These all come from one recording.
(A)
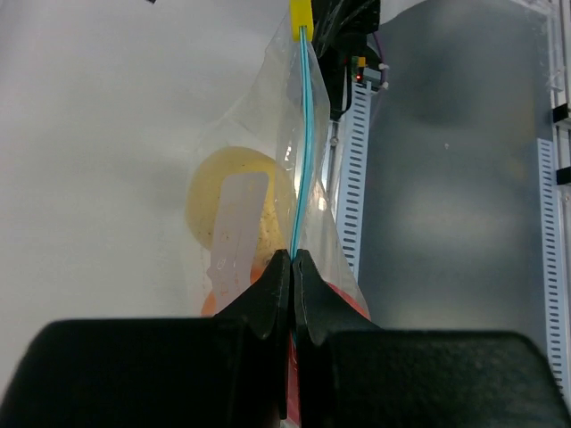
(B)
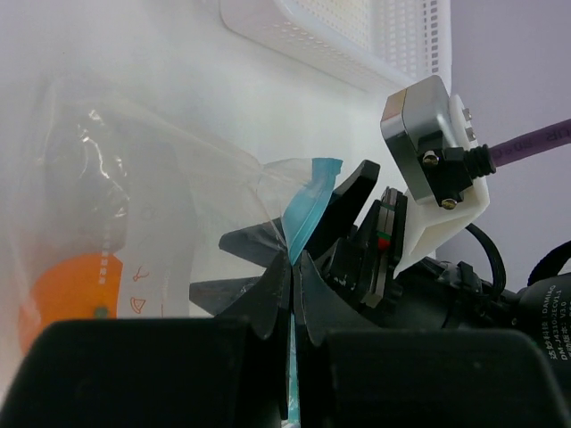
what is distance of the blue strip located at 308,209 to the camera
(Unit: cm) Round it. 14cm.
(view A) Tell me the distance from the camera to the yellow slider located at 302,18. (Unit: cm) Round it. 12cm.
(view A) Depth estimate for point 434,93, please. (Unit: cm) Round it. 57cm.
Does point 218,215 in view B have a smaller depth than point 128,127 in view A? Yes.
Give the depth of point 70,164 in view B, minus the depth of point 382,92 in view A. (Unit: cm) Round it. -31cm.
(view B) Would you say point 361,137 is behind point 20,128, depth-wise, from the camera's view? Yes.
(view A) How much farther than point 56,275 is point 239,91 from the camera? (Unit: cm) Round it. 10cm.
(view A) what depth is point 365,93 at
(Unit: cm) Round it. 53cm.
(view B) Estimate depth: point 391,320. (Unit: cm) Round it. 17cm.
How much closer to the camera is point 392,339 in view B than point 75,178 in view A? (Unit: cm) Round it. 36cm.
